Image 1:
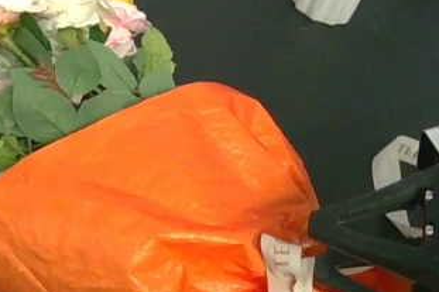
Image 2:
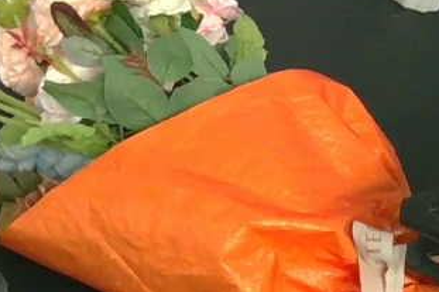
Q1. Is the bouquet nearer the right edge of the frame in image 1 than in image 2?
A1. no

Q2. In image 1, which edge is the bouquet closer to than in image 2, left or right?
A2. left

